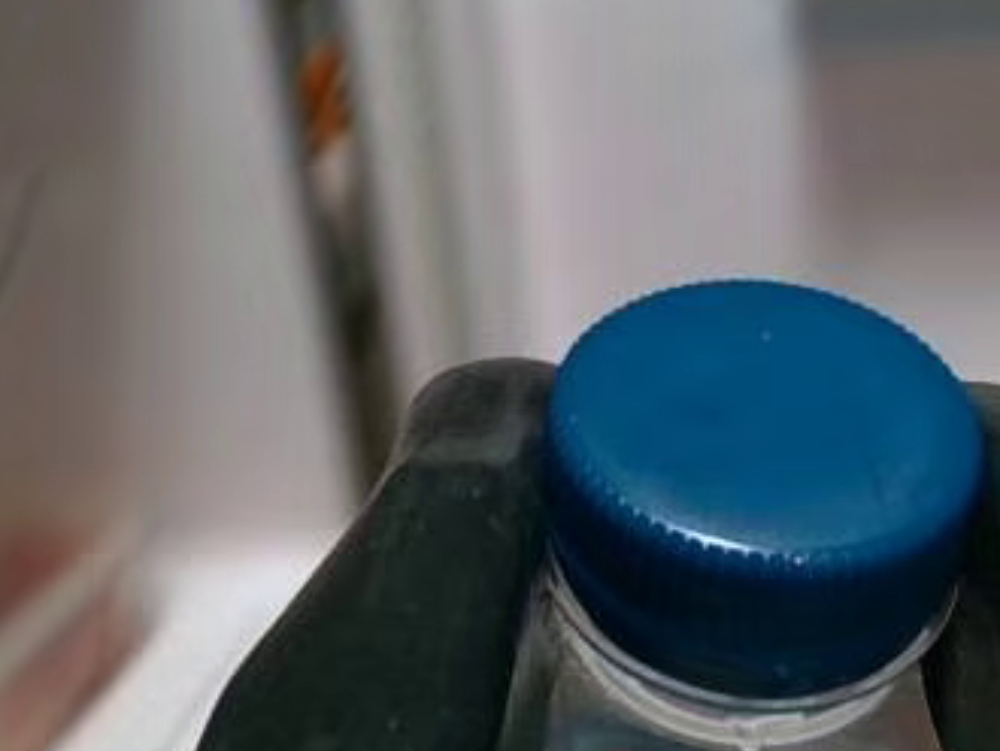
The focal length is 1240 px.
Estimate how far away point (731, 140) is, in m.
0.47
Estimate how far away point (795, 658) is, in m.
0.07
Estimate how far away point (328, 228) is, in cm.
49.8
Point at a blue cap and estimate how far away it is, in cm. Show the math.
Location: (765, 455)
Edges: (546, 490), (974, 490)
Size in the image = 974 - 546 = 428 px
Physical size ~ 2.6 cm
Distance from the camera = focal length * physical size / size in the image = 1240 * 2.6 / 428 = 7.5 cm
